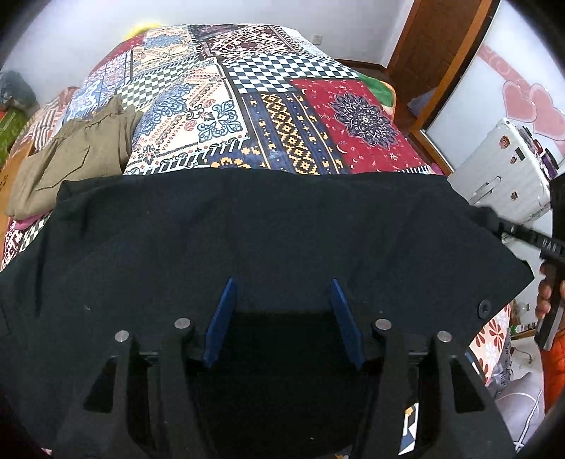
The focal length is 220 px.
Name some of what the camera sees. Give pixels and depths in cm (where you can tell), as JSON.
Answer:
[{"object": "white suitcase", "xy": [501, 176]}, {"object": "patchwork bed quilt", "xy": [282, 117], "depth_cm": 23.6}, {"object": "folded olive garment", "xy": [77, 155]}]

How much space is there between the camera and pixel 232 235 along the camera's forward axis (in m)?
0.135

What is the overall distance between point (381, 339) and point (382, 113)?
364mm

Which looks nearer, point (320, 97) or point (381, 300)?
point (381, 300)

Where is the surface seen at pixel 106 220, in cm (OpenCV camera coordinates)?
(-13.3, -0.5, 12.2)

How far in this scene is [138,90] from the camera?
311mm

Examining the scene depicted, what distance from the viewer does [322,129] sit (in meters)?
0.246

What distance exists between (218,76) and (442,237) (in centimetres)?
34.4

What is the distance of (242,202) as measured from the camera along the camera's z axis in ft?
0.486

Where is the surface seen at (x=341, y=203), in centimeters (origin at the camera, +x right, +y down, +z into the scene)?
(4.5, -1.9, 16.3)

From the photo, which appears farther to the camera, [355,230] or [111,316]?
[355,230]

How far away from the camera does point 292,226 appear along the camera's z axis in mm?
144

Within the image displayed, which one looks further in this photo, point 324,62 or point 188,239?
point 324,62

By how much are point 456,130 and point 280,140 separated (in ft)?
4.091

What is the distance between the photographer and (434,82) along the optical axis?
1.161 metres

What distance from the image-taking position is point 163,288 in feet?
0.353

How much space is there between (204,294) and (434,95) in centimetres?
140.4

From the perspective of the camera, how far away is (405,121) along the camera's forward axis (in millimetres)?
1251
